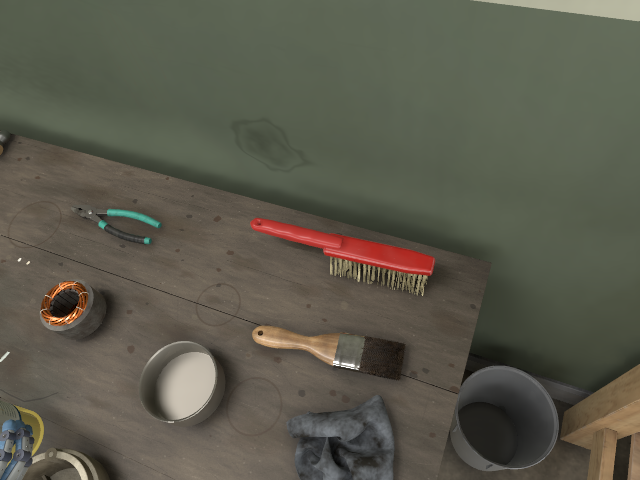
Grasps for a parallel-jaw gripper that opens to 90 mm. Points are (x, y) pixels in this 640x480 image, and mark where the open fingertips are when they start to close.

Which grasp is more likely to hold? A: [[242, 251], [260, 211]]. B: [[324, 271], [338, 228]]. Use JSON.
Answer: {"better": "B", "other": "off_balance"}

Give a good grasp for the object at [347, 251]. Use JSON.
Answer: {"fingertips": [[340, 272], [353, 233]]}

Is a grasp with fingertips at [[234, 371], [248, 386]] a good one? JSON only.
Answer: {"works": false, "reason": "misses"}

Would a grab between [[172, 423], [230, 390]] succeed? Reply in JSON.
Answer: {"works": false, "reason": "blocked"}

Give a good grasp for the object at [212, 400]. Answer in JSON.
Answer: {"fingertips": [[206, 396], [225, 408]]}

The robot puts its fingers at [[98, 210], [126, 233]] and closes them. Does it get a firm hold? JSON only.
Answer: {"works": false, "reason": "too_narrow"}

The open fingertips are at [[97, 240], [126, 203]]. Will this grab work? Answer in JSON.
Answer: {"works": true}

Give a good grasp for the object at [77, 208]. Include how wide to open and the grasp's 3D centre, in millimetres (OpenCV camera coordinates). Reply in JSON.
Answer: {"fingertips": [[101, 237], [121, 207]], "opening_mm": 67, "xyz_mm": [-370, -31, 880]}

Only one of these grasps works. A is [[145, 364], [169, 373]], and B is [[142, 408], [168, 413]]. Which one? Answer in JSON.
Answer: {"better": "A", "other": "slips"}

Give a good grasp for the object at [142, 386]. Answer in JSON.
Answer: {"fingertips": [[144, 422], [166, 398]]}

